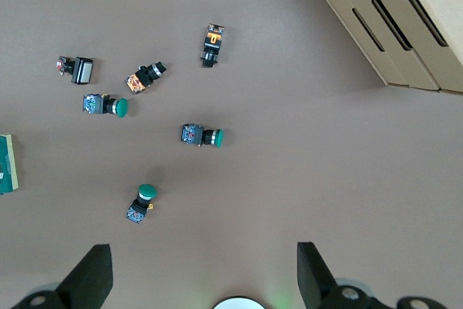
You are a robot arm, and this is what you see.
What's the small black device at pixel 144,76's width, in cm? Close to 3.7 centimeters.
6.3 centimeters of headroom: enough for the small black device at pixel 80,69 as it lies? Yep
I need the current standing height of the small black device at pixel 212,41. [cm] It's 3.6 centimeters tall.
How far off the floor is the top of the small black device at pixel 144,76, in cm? Its top is 2.7 centimeters up.
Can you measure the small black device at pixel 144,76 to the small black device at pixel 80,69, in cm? My estimate is 12.2 centimeters.
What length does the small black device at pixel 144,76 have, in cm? 7.6 centimeters end to end.
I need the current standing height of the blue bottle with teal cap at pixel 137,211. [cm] It's 3.1 centimeters tall.
